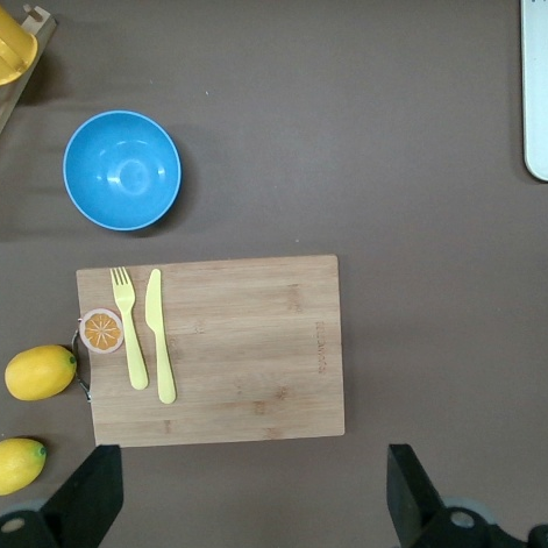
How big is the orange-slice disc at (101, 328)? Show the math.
Actual size ≈ 5.7 cm
Edge pixels: (101, 308), (101, 353)
Size in pixels = 353 - 308 = 45 px
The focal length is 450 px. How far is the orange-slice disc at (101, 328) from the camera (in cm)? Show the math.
Distance from the camera = focal length · actual size / size in pixels = 450 · 5.7 / 45 = 57.0 cm
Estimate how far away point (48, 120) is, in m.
0.555
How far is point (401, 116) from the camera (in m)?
0.556
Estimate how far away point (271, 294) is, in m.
0.567
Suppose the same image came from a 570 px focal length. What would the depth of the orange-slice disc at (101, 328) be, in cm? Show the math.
Distance from the camera = focal length · actual size / size in pixels = 570 · 5.7 / 45 = 72.2 cm
